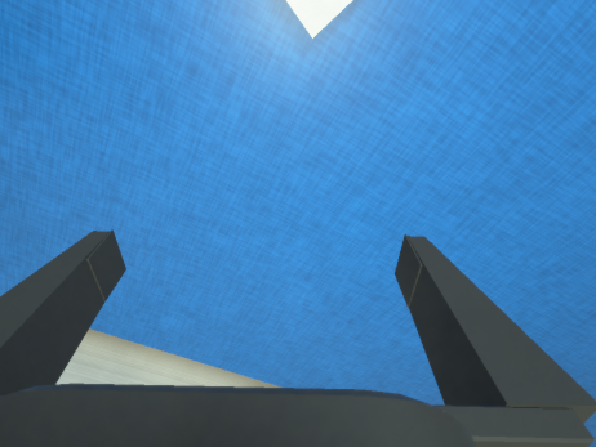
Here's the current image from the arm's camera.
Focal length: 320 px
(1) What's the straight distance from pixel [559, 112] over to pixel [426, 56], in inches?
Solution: 4.6 in or so.
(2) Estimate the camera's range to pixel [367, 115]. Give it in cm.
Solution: Close to 25.6 cm.
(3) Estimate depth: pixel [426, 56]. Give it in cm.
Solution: I'd estimate 23.5 cm.
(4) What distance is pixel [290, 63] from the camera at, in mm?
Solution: I'd say 235 mm.
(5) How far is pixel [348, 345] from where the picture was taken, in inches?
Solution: Depth: 16.3 in.
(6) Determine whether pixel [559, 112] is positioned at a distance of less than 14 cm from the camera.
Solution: nope
